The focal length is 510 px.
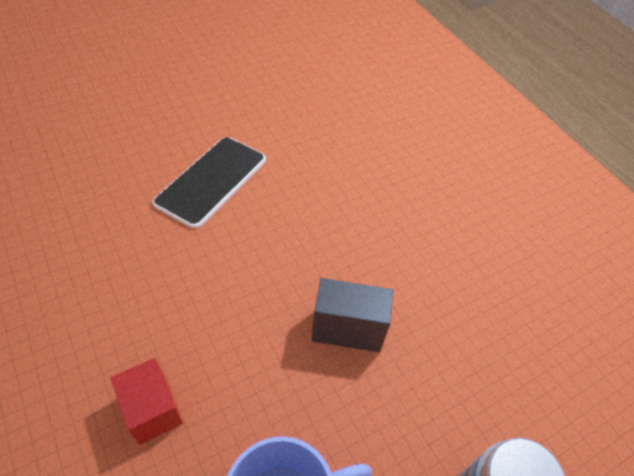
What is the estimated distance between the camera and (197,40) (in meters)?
0.840

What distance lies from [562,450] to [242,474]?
11.85 inches

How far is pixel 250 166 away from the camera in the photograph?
26.26 inches

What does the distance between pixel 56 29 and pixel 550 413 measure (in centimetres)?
88.1

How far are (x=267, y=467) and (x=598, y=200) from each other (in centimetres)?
54.2

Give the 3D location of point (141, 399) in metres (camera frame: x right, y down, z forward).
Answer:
(-0.149, 0.138, 0.445)

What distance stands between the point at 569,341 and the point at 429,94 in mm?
428

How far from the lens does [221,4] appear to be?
909 millimetres

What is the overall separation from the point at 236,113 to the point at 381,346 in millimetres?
406

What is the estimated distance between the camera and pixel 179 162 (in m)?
0.675

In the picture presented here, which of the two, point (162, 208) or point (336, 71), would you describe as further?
point (336, 71)

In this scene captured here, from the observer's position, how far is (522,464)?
0.368m

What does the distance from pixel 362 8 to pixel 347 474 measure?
31.90 inches

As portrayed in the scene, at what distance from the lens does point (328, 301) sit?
0.488 metres

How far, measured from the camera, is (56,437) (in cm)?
46.6

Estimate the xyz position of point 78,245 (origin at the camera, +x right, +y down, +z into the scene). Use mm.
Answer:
(-266, 8, 590)

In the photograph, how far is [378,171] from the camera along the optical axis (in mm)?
686

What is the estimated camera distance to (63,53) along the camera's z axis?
2.617 ft

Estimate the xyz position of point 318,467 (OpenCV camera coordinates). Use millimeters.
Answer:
(1, 178, 398)
